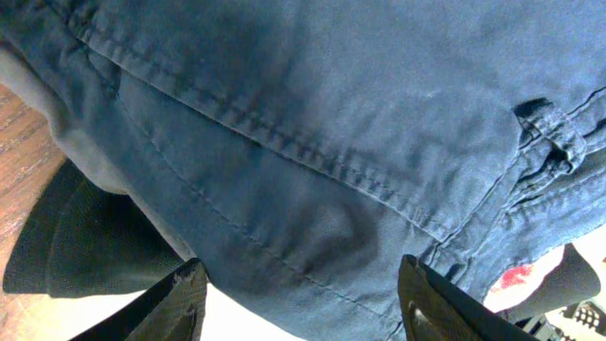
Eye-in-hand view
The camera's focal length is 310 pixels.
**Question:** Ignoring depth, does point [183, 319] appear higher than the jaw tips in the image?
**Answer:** no

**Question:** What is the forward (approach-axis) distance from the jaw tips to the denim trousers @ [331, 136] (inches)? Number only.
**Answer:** 1.3

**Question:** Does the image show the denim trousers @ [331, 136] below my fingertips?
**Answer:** no

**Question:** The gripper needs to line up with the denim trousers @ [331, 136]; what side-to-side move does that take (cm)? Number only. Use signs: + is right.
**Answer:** 1.1

